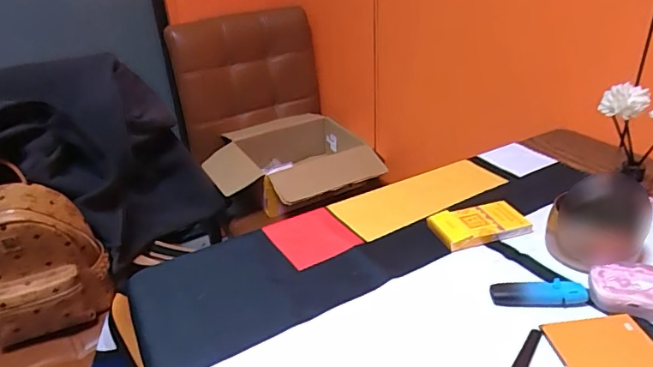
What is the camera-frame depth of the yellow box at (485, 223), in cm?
55.4
